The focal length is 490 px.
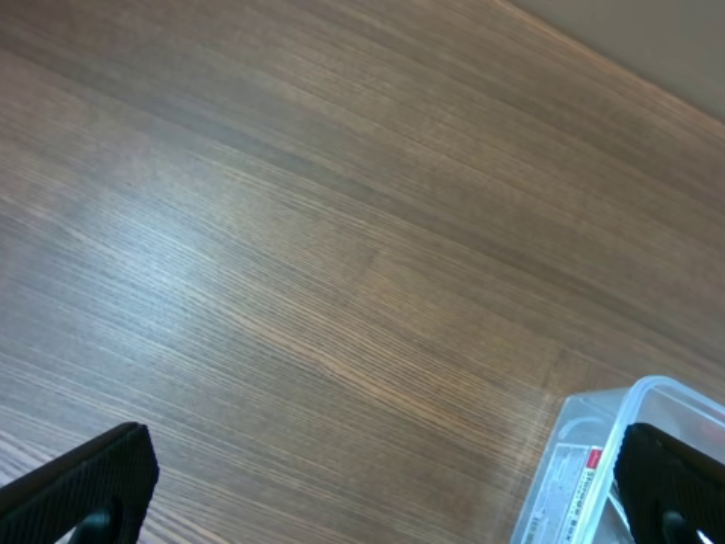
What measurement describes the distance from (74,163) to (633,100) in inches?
18.77

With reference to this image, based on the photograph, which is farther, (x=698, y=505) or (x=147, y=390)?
(x=147, y=390)

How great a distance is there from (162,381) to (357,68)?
288 millimetres

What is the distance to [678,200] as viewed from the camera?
0.424 meters

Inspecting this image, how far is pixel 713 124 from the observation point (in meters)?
0.450

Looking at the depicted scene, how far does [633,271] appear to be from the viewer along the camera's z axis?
401mm

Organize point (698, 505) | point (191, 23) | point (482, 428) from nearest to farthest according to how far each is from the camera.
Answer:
point (698, 505) < point (482, 428) < point (191, 23)

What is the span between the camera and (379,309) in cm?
36.7

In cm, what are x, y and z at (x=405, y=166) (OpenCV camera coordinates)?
(3.5, -8.5, 39.8)

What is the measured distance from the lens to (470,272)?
1.255ft

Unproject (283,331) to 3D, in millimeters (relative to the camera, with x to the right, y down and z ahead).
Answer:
(-56, 43, 354)

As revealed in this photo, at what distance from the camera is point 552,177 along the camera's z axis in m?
0.413

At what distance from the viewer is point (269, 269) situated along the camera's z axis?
0.364m

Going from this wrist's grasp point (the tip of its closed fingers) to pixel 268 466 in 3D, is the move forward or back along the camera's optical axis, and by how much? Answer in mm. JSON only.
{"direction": "forward", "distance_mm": 236}

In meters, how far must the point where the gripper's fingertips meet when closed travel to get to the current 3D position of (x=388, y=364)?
0.265

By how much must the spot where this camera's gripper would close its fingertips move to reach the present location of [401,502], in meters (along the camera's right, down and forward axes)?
(0.022, 0.125, 0.240)

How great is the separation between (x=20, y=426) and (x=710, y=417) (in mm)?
428

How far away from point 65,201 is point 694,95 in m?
0.548

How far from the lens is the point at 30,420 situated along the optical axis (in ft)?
1.053

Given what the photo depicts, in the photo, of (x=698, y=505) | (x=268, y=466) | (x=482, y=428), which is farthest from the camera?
(x=482, y=428)

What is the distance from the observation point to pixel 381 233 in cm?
38.1

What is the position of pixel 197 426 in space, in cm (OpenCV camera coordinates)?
(-11.0, 10.3, 33.2)

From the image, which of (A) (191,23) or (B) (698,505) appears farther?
(A) (191,23)

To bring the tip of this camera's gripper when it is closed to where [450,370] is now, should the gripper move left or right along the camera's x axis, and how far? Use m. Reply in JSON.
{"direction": "right", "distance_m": 0.061}

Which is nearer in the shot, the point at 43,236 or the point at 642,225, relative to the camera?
the point at 43,236

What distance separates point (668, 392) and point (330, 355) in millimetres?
217
